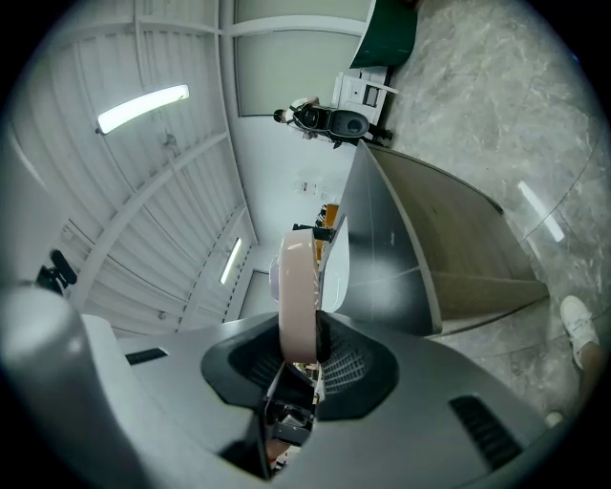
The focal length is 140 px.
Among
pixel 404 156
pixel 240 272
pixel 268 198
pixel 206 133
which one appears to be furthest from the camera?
pixel 240 272

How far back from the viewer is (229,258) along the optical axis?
3178 mm

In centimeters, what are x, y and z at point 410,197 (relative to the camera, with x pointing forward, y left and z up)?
(19.6, -16.6, 7.5)

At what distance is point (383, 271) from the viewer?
0.194 m

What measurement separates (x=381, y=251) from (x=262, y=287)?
5083 mm

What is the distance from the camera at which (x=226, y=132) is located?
2.187 metres

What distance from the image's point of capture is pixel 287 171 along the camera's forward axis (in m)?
3.053

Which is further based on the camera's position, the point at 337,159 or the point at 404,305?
the point at 337,159

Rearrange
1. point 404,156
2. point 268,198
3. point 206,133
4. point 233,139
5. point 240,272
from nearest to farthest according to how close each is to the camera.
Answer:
point 404,156 → point 206,133 → point 233,139 → point 268,198 → point 240,272

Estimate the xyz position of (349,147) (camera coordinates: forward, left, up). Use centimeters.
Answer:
(242.6, -84.8, 186.4)

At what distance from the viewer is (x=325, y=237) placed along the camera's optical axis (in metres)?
0.656

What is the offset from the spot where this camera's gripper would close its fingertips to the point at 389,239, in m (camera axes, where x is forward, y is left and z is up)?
(0.085, -0.127, 0.060)

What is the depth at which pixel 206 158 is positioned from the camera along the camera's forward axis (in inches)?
85.05

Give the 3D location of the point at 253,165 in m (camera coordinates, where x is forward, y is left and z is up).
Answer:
(3.017, 1.220, 1.824)

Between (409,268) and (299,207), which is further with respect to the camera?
(299,207)

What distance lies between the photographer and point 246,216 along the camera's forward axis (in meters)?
4.215

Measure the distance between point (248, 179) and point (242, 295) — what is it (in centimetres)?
359.3

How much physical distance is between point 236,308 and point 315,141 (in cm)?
505.4

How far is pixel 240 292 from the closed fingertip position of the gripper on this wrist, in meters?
5.131

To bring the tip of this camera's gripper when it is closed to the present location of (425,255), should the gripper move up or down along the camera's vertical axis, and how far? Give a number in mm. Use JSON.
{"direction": "up", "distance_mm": 41}

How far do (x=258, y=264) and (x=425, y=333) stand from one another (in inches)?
210.45

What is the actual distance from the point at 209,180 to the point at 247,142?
1139mm

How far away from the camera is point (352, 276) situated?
0.314m

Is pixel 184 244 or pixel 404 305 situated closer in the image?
pixel 404 305

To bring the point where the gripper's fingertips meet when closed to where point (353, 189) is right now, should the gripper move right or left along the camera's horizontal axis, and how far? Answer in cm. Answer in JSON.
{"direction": "right", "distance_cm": 15.0}

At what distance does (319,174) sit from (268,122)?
4.863ft

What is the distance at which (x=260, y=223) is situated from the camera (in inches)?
182.90
